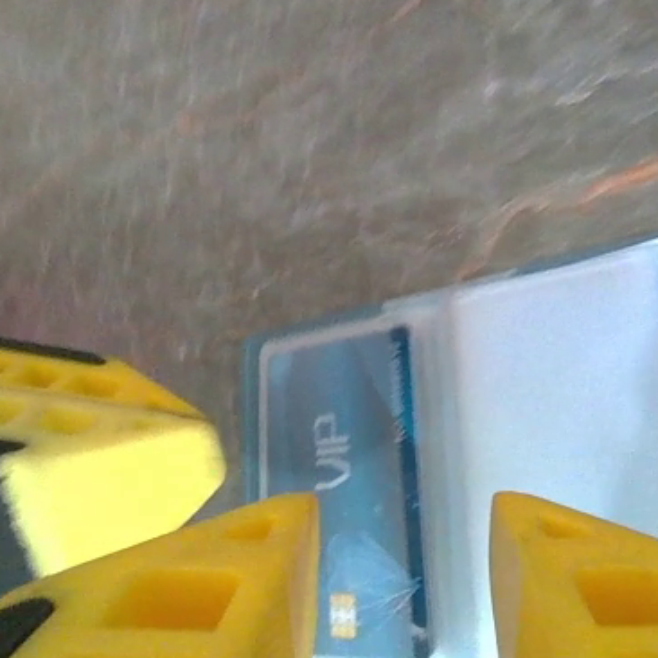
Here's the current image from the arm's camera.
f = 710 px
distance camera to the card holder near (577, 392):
0.169 meters
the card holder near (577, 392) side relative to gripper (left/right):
right
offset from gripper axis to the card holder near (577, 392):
0.041 meters right; 0.030 meters down
